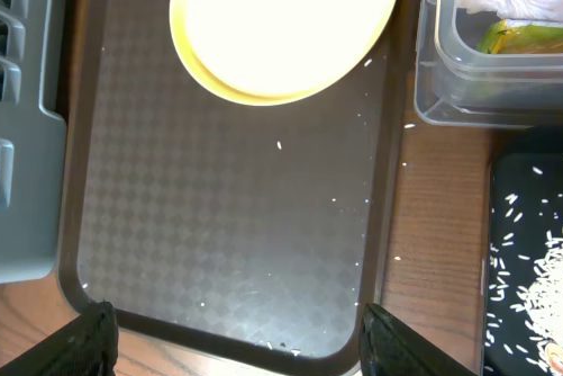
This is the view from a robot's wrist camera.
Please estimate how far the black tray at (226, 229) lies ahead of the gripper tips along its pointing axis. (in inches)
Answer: 8.1 inches along the approach axis.
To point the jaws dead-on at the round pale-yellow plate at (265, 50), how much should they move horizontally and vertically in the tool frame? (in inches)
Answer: Go 1.0 inches to the right and 2.3 inches up.
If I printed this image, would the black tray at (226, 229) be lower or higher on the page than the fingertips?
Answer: In the image, the black tray at (226, 229) appears higher than the fingertips.
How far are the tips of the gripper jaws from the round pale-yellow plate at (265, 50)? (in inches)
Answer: About 10.5 inches.
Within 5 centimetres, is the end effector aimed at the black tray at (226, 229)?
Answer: no
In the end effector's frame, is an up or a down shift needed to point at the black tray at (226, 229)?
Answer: In the tool frame, the vertical direction toward the black tray at (226, 229) is down.
